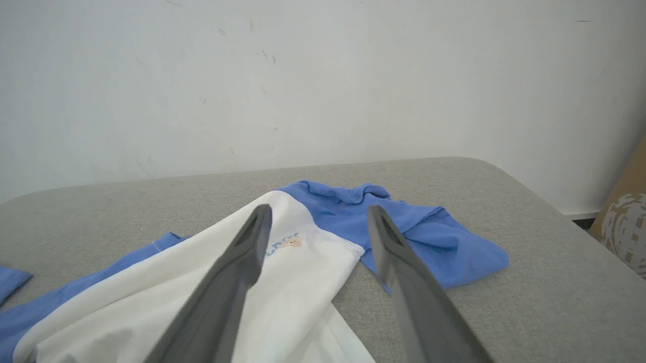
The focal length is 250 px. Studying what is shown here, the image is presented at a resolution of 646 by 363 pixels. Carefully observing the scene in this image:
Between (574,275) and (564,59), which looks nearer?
(574,275)

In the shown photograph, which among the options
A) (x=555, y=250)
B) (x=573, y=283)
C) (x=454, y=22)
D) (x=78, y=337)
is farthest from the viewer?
(x=454, y=22)

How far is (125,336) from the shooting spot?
7.00 inches

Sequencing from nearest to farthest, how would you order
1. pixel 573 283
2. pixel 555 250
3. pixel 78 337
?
pixel 78 337
pixel 573 283
pixel 555 250

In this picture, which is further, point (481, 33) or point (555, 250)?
point (481, 33)

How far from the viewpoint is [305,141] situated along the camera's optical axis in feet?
2.07

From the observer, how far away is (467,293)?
0.745ft

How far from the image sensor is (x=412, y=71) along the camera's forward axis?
1.773ft

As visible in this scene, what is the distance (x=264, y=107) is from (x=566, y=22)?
0.67 meters

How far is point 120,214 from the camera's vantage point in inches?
14.92

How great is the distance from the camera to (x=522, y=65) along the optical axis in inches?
20.73

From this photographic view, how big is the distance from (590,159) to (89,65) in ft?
4.18

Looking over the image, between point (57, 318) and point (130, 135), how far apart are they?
1.855 ft

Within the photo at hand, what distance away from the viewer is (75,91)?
1.889ft

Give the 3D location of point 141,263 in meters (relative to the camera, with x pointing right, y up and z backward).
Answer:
(-0.162, -0.075, -0.223)

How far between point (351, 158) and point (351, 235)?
0.40m

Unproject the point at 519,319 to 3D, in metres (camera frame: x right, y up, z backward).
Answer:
(0.169, -0.118, -0.204)

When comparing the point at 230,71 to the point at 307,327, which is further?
the point at 230,71

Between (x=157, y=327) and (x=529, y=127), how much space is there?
2.612ft

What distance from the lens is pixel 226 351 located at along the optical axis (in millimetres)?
64

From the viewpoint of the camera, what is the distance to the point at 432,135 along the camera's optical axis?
0.61m

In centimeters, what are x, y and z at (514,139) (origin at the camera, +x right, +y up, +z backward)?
(48.8, 10.4, -61.5)

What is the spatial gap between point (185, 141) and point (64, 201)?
269 mm
